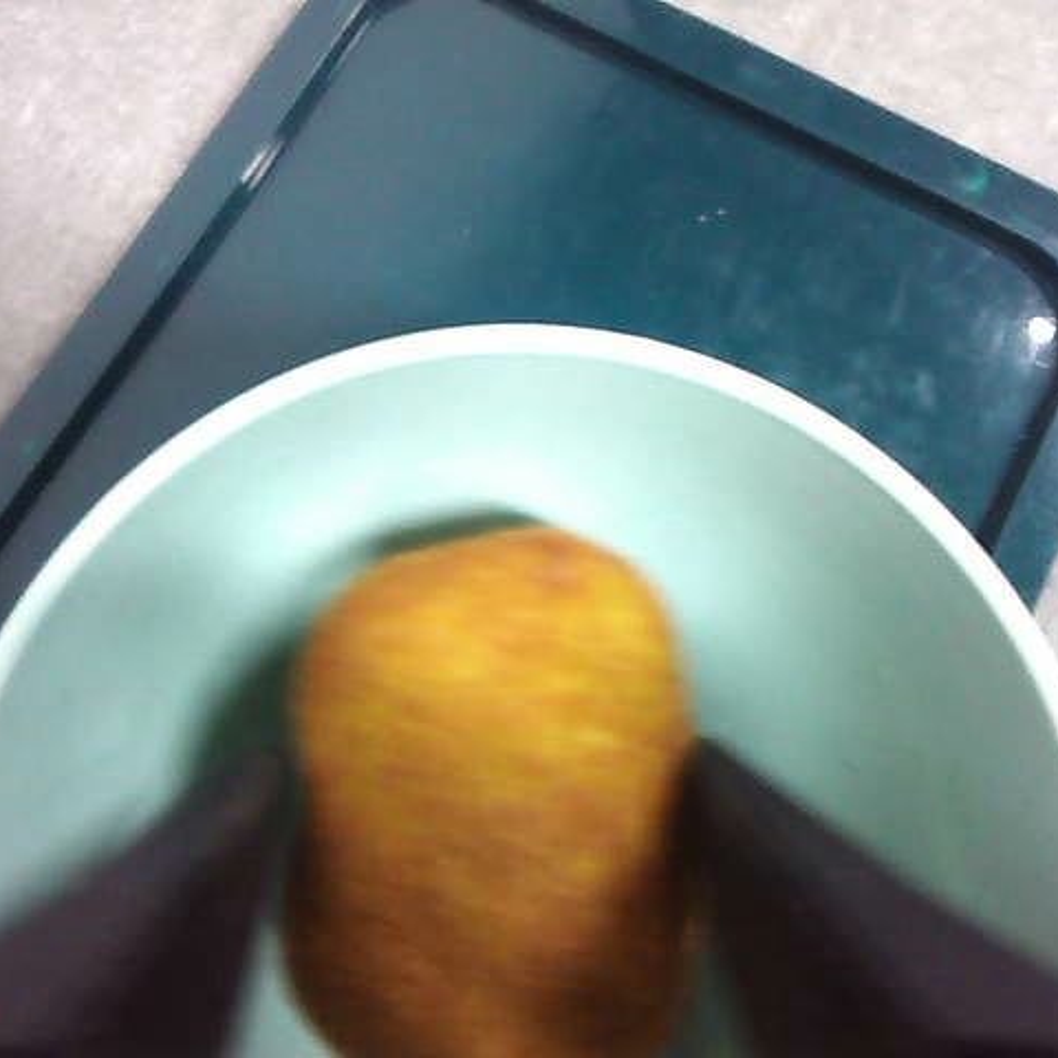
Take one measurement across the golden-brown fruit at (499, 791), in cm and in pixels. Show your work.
Actual span ≈ 4.1 cm
Edges: (305, 788), (678, 795)
Span in pixels = √((678 - 305)² + (795 - 788)²) = 373 px
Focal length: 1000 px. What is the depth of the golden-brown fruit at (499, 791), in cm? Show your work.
Depth = focal length · actual span / span in pixels = 1000 · 4.1 / 373 = 11.0 cm
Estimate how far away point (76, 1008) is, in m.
0.07
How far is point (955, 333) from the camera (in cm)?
17.9
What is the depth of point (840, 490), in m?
0.12
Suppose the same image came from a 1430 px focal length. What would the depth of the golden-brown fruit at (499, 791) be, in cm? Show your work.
Depth = focal length · actual span / span in pixels = 1430 · 4.1 / 373 = 15.7 cm
